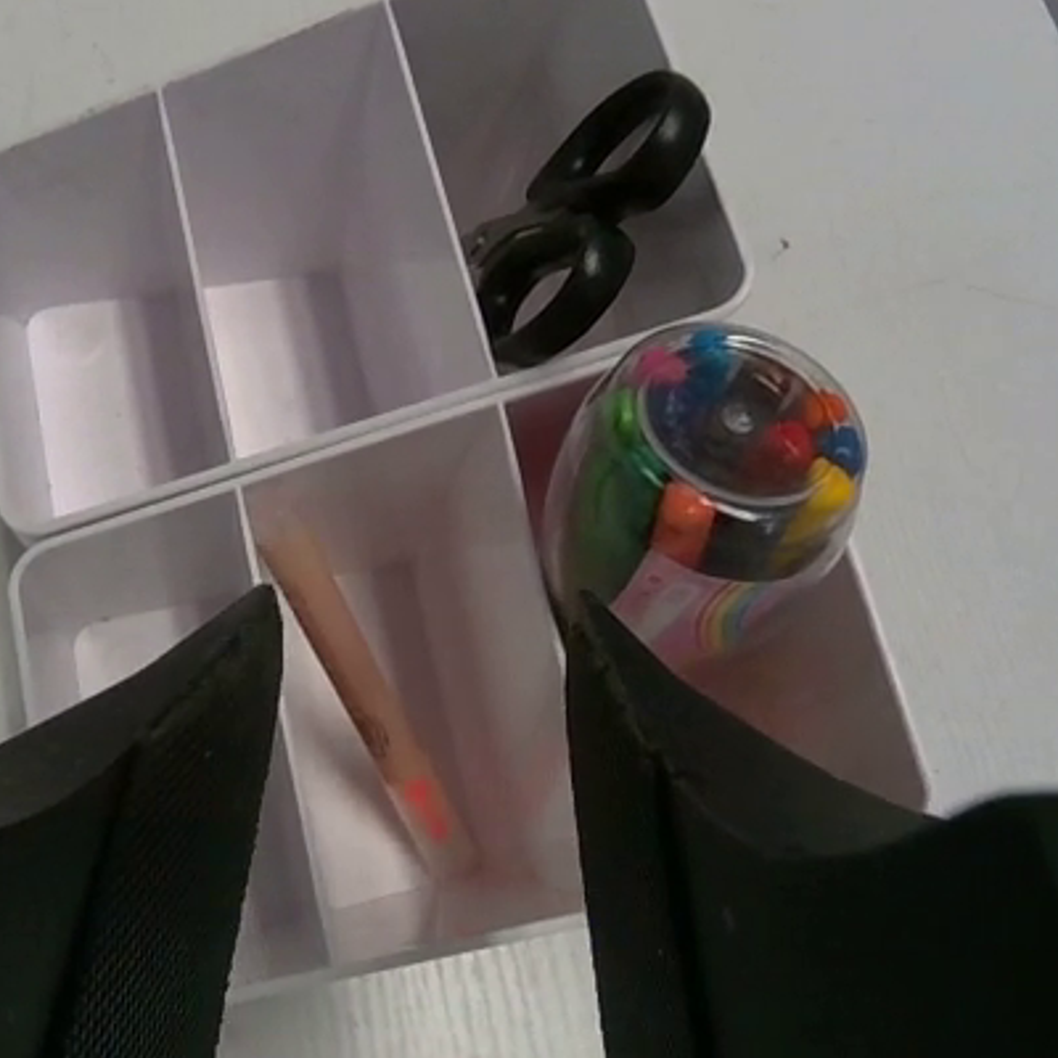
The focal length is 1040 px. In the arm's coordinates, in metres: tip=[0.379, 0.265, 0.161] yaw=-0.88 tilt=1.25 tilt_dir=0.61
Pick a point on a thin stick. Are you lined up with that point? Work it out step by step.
Thin stick: pixel (358, 683)
Spot straight below the gripper: (353, 705)
Error right in the picture: about 0.000 m
Error up in the picture: about 0.004 m
Picture right, in the arm's axes = (cos(yaw), sin(yaw)) = (cos(-0.88), sin(-0.88)) = (0.637, -0.771)
Picture up, in the arm's axes = (-sin(yaw), cos(yaw)) = (0.771, 0.637)
Move = error right * picture right + error up * picture up = 0.000 * (0.637, -0.771) + 0.004 * (0.771, 0.637) = (0.003, 0.003) m
Target = tip + move = (0.379, 0.265) + (0.003, 0.003) = (0.382, 0.268) m
Distance to move = sqrt(0.003^2 + 0.003^2) = 0.004 m
Lined up (within 0.02 m)? 0.004 < 0.02, so yes
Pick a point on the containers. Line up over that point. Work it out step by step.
Containers: pixel (107, 366)
Spot straight below the gripper: (353, 705)
Error right in the picture: about -0.070 m
Error up in the picture: about 0.104 m
Picture right, in the arm's axes = (cos(yaw), sin(yaw)) = (cos(-0.88), sin(-0.88)) = (0.637, -0.771)
Picture up, in the arm's axes = (-sin(yaw), cos(yaw)) = (0.771, 0.637)
Move = error right * picture right + error up * picture up = -0.070 * (0.637, -0.771) + 0.104 * (0.771, 0.637) = (0.036, 0.120) m
Target = tip + move = (0.379, 0.265) + (0.036, 0.120) = (0.415, 0.385) m
Distance to move = sqrt(0.036^2 + 0.120^2) = 0.125 m
Lined up to begin with (within 0.02 m)? 0.125 >= 0.02, so no
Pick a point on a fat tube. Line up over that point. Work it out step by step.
Fat tube: pixel (715, 485)
Spot straight below the gripper: (353, 705)
Error right in the picture: about 0.042 m
Error up in the picture: about 0.019 m
Picture right, in the arm's axes = (cos(yaw), sin(yaw)) = (cos(-0.88), sin(-0.88)) = (0.637, -0.771)
Picture up, in the arm's axes = (-sin(yaw), cos(yaw)) = (0.771, 0.637)
Move = error right * picture right + error up * picture up = 0.042 * (0.637, -0.771) + 0.019 * (0.771, 0.637) = (0.041, -0.020) m
Target = tip + move = (0.379, 0.265) + (0.041, -0.020) = (0.420, 0.245) m
Distance to move = sqrt(0.041^2 + (-0.020)^2) = 0.046 m
Lined up to begin with (within 0.02 m)? 0.046 >= 0.02, so no
